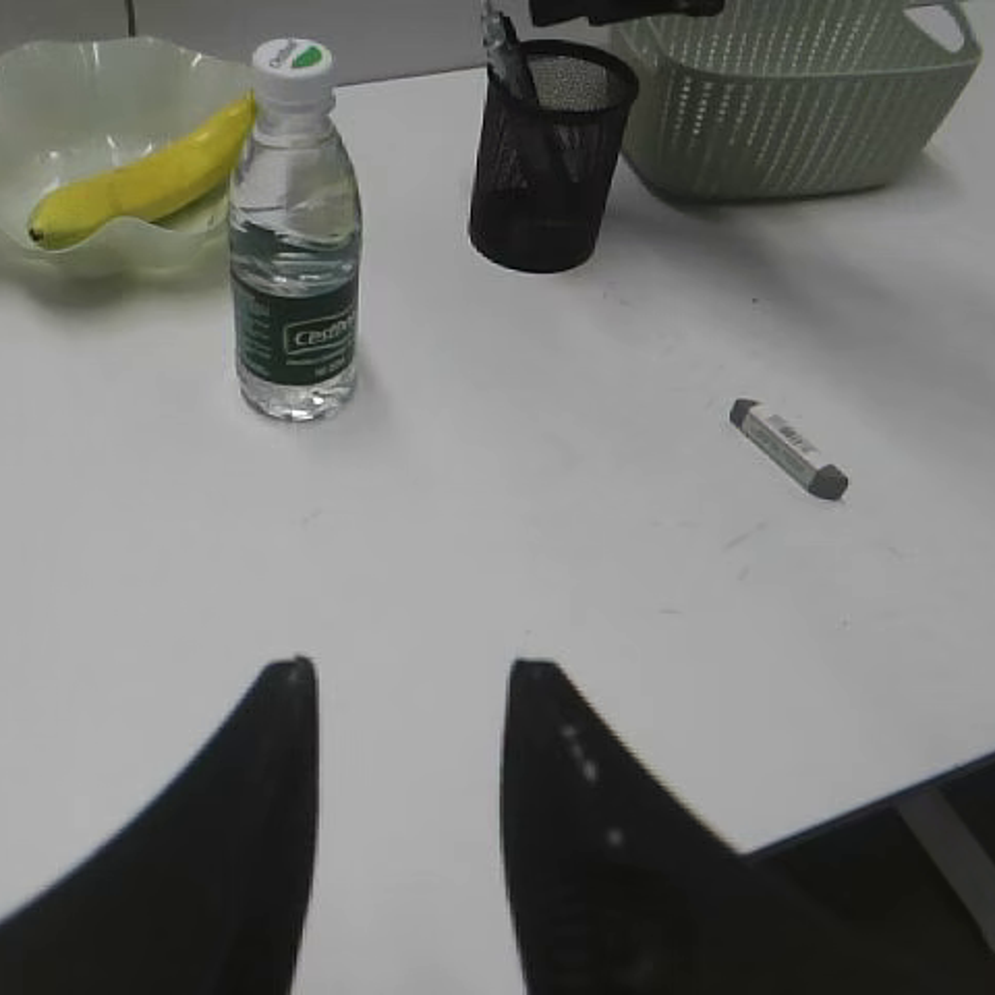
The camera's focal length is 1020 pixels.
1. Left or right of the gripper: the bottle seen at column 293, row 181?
Left
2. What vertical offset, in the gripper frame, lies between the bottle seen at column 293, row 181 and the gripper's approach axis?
Up 3.3 cm
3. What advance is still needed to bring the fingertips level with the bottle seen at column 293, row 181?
32.2 cm
